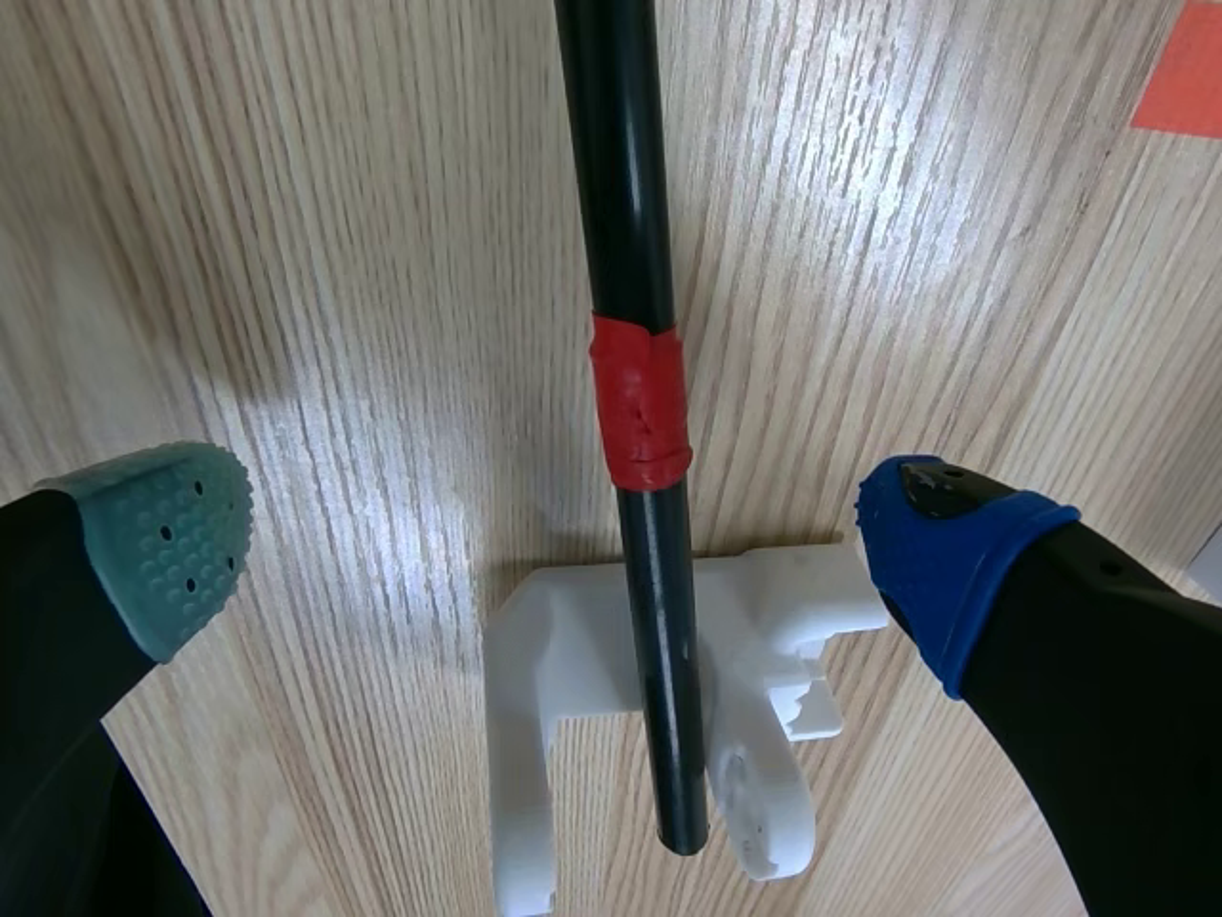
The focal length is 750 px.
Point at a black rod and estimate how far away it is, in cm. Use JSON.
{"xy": [632, 251], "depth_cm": 9.4}
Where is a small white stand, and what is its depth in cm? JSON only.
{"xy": [552, 709], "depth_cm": 15.5}
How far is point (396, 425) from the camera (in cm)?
13.6
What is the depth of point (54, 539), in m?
0.082
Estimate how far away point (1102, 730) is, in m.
0.068
